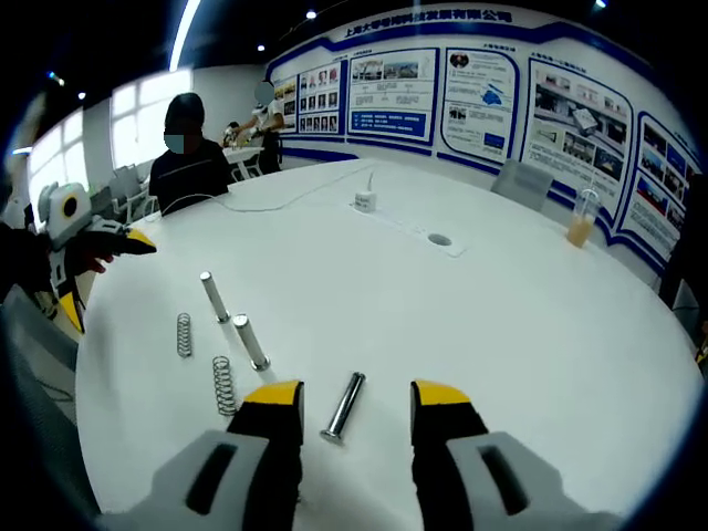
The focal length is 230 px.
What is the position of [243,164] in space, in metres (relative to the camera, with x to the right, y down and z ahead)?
(-1.102, -1.052, 1.877)

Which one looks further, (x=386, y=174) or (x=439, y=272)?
(x=386, y=174)

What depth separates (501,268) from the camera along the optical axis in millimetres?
321

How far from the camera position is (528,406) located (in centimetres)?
14.2

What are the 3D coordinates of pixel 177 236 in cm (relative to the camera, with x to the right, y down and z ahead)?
(-37.5, -7.7, 37.3)

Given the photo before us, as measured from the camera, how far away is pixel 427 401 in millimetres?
85

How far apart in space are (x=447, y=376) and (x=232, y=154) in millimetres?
2224

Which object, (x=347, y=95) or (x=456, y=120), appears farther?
(x=347, y=95)

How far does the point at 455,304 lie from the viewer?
25.2cm

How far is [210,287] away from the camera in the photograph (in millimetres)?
188

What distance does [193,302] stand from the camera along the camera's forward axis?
232mm

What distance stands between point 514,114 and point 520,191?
77.1cm

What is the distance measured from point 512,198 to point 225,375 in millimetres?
1675

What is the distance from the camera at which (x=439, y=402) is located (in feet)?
0.271

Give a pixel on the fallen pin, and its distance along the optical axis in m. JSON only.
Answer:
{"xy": [344, 404], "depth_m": 0.148}

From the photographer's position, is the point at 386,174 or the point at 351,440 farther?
the point at 386,174

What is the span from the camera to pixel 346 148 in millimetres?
2741

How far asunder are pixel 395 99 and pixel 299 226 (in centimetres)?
234.5
